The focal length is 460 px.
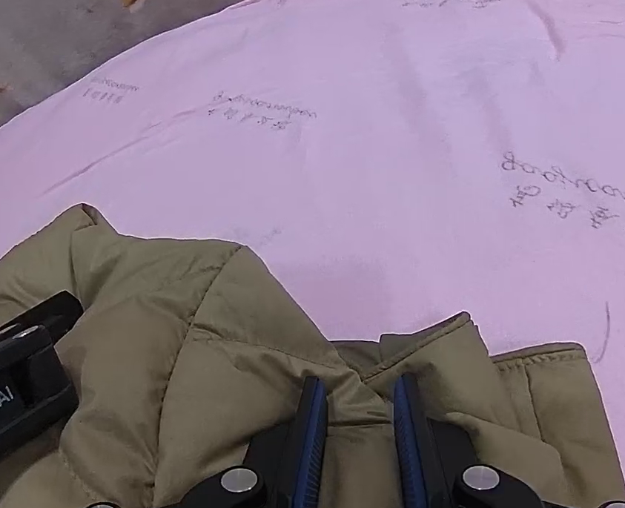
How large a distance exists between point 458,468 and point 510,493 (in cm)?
1.3

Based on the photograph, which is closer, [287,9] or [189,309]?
[189,309]

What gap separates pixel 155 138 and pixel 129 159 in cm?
2.6

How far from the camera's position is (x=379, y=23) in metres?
0.363

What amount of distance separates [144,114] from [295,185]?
21.9cm

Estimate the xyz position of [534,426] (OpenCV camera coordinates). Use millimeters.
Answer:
(60, 47, 110)

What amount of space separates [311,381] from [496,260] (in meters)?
0.094

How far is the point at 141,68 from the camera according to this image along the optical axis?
0.448 meters

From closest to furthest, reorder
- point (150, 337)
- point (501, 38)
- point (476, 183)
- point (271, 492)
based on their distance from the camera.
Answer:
point (271, 492), point (150, 337), point (476, 183), point (501, 38)

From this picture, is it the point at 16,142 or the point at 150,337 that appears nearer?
the point at 150,337

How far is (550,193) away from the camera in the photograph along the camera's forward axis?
178 mm

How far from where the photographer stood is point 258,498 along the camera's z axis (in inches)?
2.84

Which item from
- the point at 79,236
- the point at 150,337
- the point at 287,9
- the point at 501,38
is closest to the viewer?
the point at 150,337

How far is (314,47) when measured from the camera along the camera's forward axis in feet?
1.188

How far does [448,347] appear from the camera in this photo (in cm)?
12.4

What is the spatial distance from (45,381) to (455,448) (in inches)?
3.82

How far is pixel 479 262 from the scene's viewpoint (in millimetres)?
167

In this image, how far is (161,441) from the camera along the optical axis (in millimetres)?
101

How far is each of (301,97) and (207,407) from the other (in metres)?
0.250

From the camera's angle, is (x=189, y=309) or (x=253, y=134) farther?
(x=253, y=134)

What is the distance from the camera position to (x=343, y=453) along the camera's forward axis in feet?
0.339

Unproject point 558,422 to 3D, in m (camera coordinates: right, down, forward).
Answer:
(0.067, 0.046, 0.108)

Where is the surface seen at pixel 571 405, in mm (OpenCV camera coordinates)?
(72, 42, 110)
